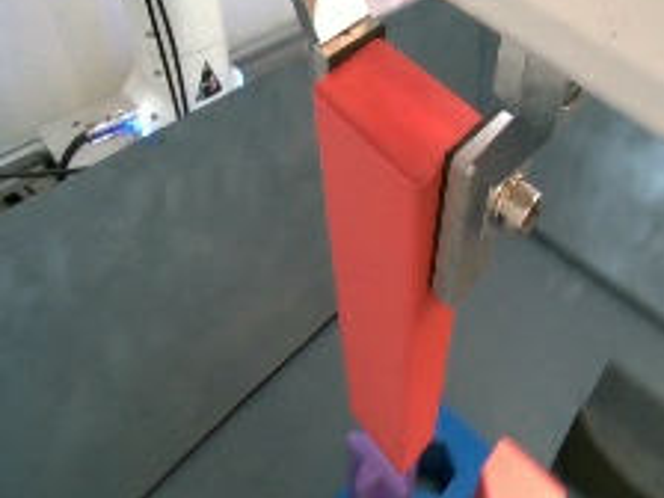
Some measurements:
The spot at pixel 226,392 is 1.7 cm above the table.
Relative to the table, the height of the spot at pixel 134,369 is 6.3 cm.
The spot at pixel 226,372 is 2.7 cm above the table.
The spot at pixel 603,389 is 1.9 cm above the table.
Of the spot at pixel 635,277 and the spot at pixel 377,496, the spot at pixel 635,277 is lower.
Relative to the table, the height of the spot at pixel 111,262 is 11.7 cm.
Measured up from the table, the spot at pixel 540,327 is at 0.0 cm.
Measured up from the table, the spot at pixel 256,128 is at 13.7 cm.
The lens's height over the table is 39.1 cm.
